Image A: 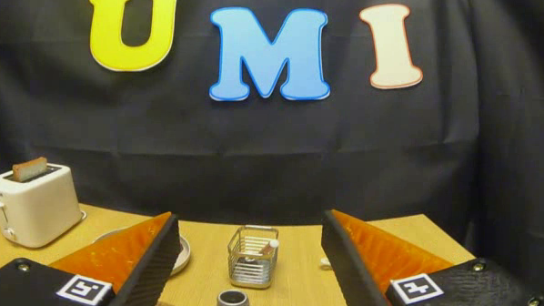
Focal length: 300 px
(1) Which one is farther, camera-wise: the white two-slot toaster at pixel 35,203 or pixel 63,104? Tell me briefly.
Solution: Pixel 63,104 is the more distant one.
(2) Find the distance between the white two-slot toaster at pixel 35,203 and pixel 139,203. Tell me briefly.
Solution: Straight line: 37.1cm.
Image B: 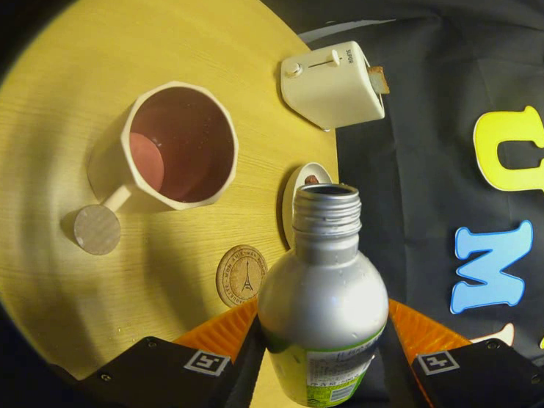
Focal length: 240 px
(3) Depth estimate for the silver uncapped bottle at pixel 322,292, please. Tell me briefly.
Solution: I'd say 8.8cm.
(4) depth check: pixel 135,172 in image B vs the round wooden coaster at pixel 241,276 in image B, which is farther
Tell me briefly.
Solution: It's the round wooden coaster at pixel 241,276 in image B.
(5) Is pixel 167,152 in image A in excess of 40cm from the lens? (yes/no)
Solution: Yes
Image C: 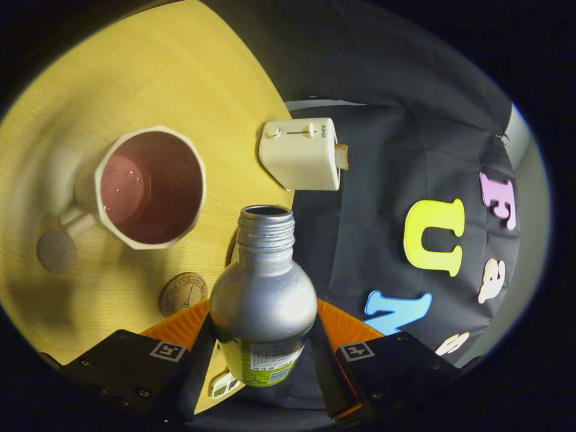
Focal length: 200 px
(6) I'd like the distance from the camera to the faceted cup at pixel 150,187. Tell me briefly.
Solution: I'd estimate 15.3cm.
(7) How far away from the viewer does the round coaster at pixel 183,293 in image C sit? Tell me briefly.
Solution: Estimated at 22.3cm.
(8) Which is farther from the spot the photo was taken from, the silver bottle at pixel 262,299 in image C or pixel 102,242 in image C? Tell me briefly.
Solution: Pixel 102,242 in image C is further.
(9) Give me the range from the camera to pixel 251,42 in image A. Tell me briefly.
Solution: Roughly 75.4cm from the viewpoint.
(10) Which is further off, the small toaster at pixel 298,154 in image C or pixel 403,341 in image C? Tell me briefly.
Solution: My answer is the small toaster at pixel 298,154 in image C.
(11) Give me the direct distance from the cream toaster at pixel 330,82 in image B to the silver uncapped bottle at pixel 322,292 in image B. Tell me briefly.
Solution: Estimated: 39.5cm.
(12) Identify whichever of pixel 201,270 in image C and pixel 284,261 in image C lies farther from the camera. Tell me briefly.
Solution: Pixel 201,270 in image C is more distant.
